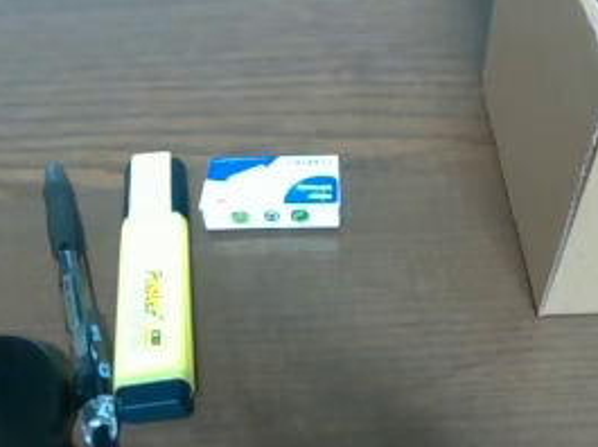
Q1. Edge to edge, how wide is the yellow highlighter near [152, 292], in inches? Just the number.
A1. 1.0

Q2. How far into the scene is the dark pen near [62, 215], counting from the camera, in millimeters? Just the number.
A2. 283

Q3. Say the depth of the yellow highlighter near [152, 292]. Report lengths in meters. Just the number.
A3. 0.250

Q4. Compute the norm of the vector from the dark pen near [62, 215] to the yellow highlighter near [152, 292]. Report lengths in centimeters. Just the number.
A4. 6.1

